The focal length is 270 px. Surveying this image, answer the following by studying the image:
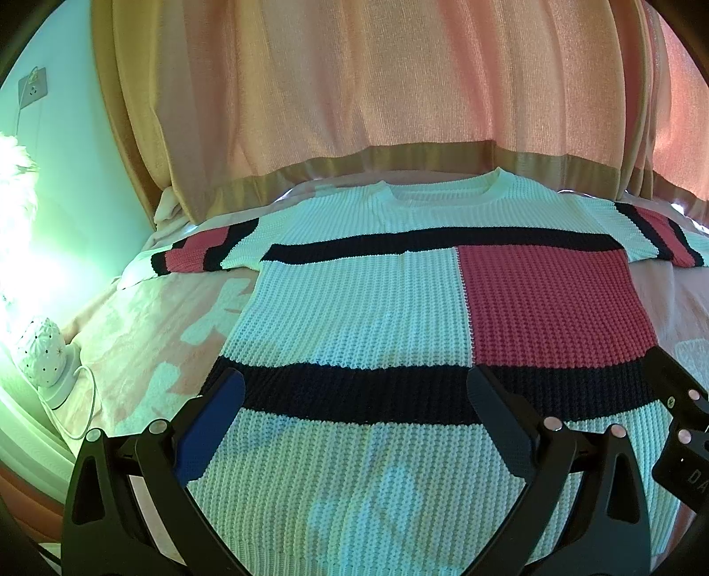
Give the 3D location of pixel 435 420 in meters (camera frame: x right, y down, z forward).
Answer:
(0.052, 0.084, 0.151)

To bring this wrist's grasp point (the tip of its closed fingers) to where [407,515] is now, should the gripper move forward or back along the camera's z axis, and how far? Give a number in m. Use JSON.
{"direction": "back", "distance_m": 0.021}

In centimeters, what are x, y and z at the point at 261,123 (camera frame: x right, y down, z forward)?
(-16.1, -28.7, 39.4)

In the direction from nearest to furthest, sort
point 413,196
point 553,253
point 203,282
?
point 553,253
point 203,282
point 413,196

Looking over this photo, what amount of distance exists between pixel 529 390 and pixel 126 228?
0.777 metres

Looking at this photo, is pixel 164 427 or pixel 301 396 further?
pixel 301 396

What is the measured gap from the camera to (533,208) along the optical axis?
0.306 meters

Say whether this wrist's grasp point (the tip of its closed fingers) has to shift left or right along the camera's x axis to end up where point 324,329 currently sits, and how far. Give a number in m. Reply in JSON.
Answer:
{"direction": "left", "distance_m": 0.024}

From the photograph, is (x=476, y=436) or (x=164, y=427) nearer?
(x=164, y=427)

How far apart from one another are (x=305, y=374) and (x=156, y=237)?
564 mm

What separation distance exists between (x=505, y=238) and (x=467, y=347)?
161 mm

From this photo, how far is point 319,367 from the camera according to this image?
0.199 meters

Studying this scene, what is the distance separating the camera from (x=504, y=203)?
331 mm

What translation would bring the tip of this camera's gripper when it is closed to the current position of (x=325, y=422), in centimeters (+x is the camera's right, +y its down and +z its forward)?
(-1.8, 5.6, 3.6)

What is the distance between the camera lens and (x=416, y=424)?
153mm

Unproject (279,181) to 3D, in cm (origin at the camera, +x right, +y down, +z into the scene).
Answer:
(-14.2, -20.4, 48.3)

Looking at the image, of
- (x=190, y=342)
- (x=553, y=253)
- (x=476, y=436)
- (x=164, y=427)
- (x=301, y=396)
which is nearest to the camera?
(x=164, y=427)

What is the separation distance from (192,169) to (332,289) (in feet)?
1.291

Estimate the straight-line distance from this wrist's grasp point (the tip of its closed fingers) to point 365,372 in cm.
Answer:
6.5

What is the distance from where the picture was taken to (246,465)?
0.148 meters

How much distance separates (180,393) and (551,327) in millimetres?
336

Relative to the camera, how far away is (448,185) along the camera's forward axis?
16.33 inches

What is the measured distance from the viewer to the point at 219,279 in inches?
13.66

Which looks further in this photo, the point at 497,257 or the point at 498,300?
the point at 497,257

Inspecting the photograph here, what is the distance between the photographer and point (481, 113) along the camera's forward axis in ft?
1.182

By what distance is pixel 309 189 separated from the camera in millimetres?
511

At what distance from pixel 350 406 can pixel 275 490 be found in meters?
0.079
